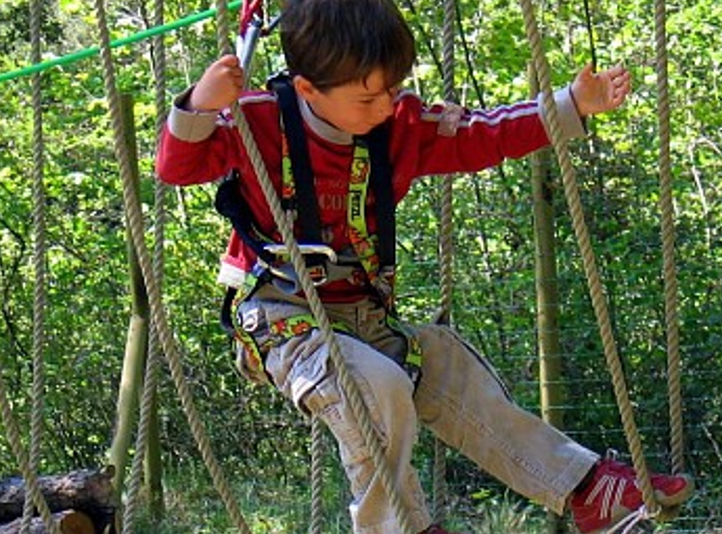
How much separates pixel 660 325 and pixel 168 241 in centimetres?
391

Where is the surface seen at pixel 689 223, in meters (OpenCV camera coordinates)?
(1.18, -0.16, 12.86)

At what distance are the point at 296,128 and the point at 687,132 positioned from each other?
9918 mm

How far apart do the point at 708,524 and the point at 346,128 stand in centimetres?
681

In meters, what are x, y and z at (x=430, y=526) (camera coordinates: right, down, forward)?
(0.10, 0.39, 5.37)

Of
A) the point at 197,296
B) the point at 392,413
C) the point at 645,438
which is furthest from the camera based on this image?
the point at 197,296

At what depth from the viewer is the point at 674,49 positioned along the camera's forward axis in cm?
1735

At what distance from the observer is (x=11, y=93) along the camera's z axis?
18686mm

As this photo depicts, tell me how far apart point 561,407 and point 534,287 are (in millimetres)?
877

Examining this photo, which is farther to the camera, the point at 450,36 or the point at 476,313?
the point at 476,313

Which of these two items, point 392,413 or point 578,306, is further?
point 578,306

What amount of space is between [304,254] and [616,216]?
770cm

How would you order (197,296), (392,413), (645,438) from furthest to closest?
(197,296)
(645,438)
(392,413)

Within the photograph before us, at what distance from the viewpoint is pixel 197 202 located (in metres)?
16.0

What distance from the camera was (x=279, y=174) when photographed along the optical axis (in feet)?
17.7

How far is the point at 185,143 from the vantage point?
5206 mm

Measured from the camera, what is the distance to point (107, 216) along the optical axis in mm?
18646

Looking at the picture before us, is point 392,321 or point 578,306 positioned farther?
point 578,306

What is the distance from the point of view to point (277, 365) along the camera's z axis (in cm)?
537

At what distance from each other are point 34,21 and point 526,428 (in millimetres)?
1761

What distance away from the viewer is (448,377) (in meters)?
5.61

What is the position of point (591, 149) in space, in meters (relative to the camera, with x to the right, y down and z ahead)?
(0.84, -0.43, 13.11)

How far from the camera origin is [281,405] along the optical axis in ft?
49.9
